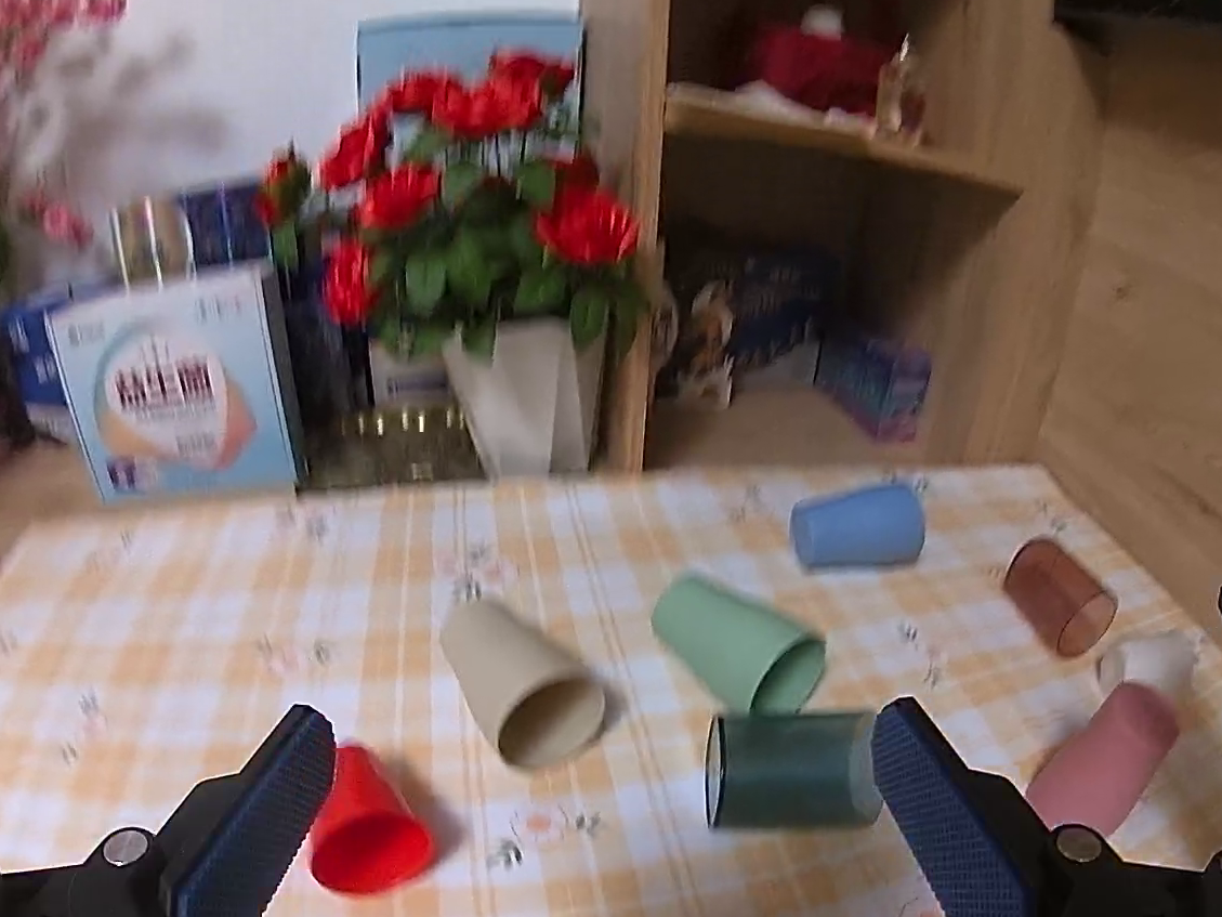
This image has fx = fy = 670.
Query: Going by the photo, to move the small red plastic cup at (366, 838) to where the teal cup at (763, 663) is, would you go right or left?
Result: right
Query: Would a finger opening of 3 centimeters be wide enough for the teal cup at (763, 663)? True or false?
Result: false
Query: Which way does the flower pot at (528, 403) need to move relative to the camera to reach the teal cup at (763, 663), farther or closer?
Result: closer
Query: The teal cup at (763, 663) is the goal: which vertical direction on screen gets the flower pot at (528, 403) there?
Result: down
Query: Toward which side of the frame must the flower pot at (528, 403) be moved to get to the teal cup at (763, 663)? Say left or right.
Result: right
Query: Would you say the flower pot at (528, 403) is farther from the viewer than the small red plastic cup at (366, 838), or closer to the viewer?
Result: farther
